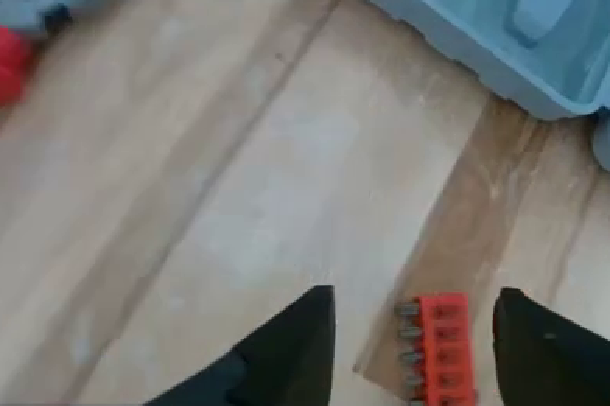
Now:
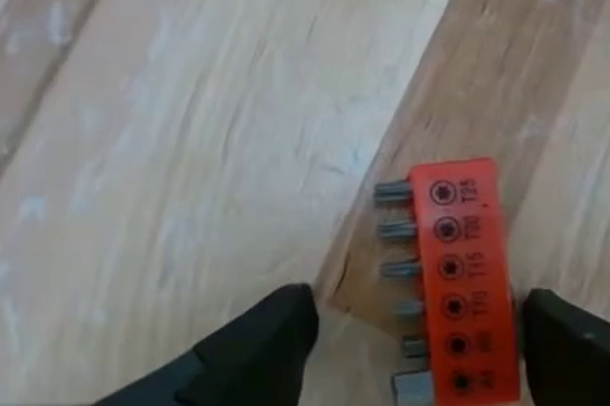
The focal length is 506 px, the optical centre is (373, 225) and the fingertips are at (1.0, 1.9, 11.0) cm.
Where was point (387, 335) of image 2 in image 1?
[399, 398]
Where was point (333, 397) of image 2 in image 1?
out of view
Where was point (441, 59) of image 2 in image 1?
[436, 228]
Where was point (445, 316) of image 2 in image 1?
[438, 385]
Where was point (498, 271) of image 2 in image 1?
[468, 361]
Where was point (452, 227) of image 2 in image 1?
[444, 333]
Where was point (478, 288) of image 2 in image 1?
[457, 370]
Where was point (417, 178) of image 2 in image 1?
[424, 302]
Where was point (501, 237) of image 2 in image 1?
[469, 341]
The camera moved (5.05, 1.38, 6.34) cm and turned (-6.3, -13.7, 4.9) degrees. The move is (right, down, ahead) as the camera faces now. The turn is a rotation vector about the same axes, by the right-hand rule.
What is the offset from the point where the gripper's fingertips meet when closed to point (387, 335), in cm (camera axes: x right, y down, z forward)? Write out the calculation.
Match in image 1: (399, 398)
Lens distortion: small
Without the rotation = (399, 398) rotated by (6.3, 13.7, -4.9) degrees = (534, 336)
Shift in x = 534 − 387 = 147 px
Pixels from centre = 534 − 373 = 161 px
Depth = (focal length × move right − pixels from centre × move ahead) / shift = (506 × 5.05 − 161 × 6.34) / 147 = (2555.3 − 1020.74) / 147 = 1534.56 / 147 = 10.4 cm
Right of the camera = (x − centre x) × depth / focal length = (387 − 373) × 10.4 / 506 = 0.3 cm
Down from the camera = (y − centre y) × depth / focal length = (335 − 225) × 10.4 / 506 = 2.3 cm
From the fingertips = (right, down, depth) − fingertips = (0.3, 2.3, 10.4) − (1.0, 1.9, 11.0) = (-0.7, 0.4, -0.6) cm
Is that point where the fingertips would close? yes
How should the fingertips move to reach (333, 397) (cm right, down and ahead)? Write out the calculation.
Match in image 1: out of view, so can't triangulate
Depth ≈ 10.5 cm
Right of the camera = (x − centre x) × depth / focal length = (333 − 373) × 10.5 / 506 = -0.8 cm
Down from the camera = (y − centre y) × depth / focal length = (397 − 225) × 10.5 / 506 = 3.6 cm
From the fingertips = (right, down, depth) − fingertips = (-0.8, 3.6, 10.5) − (1.0, 1.9, 11.0) = (-1.8, 1.7, -0.5) cm
Is that point where the fingertips would close? maybe
